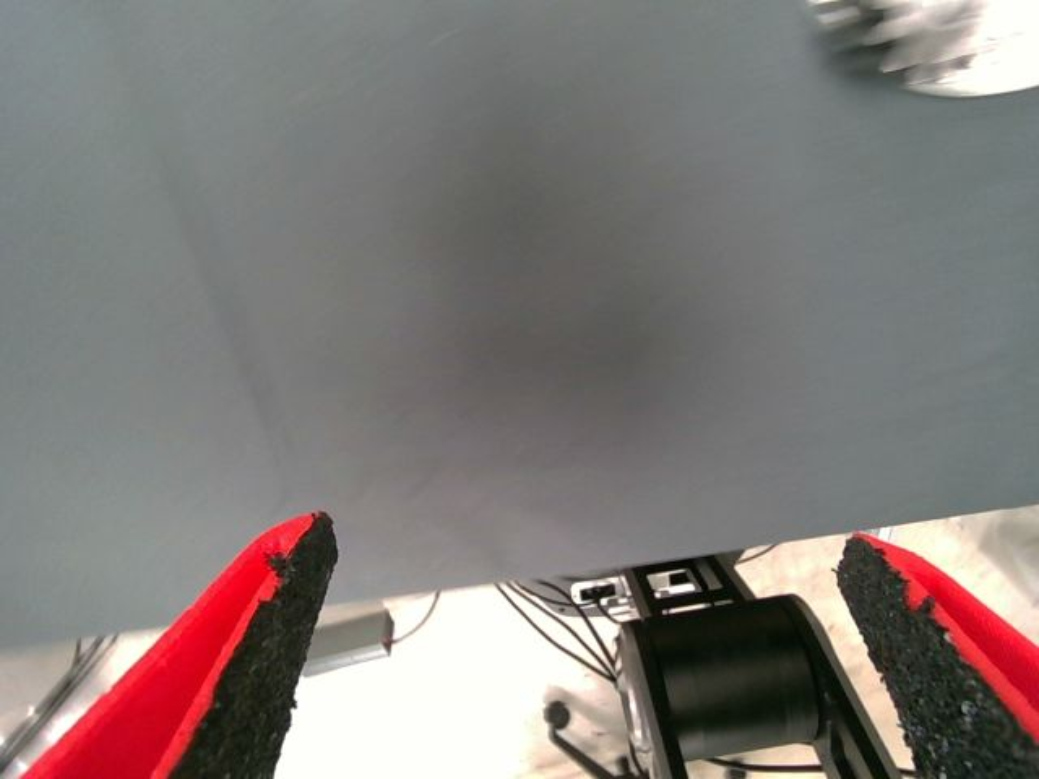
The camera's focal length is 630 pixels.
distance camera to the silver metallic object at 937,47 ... 0.18 m.
